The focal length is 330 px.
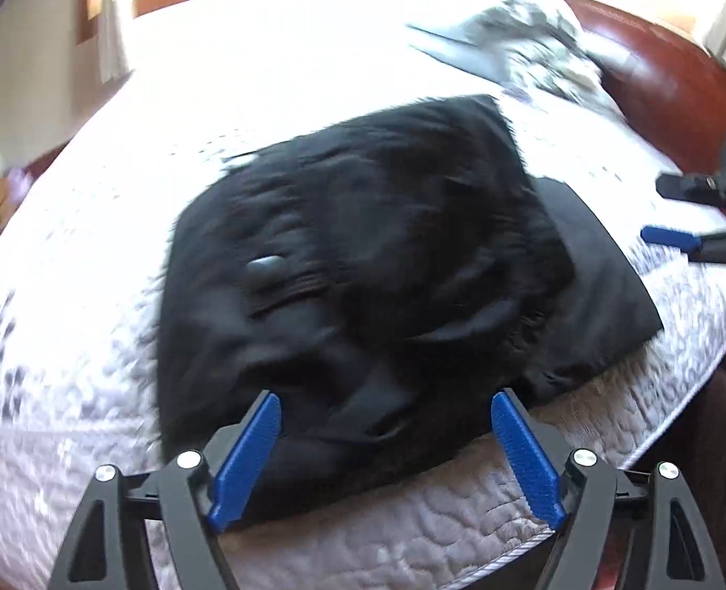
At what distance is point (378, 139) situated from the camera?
0.219 metres

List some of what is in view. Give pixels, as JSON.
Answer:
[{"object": "quilted bedspread", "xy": [70, 411]}]

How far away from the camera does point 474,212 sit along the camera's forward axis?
211 mm

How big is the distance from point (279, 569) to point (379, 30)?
6.770ft

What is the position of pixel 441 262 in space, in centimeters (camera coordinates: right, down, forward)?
(5.0, -2.1, 20.3)

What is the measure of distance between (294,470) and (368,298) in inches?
4.53

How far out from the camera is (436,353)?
19.9 cm

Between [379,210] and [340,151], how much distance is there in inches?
2.49

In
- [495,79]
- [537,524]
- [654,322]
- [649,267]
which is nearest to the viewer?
[537,524]

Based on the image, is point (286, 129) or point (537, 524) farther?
point (286, 129)

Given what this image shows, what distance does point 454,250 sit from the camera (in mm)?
205

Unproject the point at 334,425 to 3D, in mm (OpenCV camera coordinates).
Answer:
(-18, 79, 184)

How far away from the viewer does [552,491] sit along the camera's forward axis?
6.5 cm

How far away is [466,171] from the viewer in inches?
8.47

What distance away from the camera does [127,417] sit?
201 mm

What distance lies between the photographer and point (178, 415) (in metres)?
0.178

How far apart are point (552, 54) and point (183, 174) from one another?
1.311m

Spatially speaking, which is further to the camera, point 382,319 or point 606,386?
point 606,386
